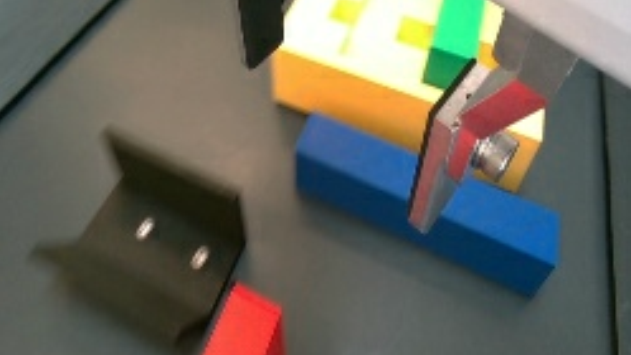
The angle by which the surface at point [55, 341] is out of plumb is 90 degrees.
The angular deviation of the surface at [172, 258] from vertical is 88 degrees.
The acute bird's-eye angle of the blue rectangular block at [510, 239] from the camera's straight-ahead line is 69 degrees.
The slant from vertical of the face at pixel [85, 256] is 38 degrees.
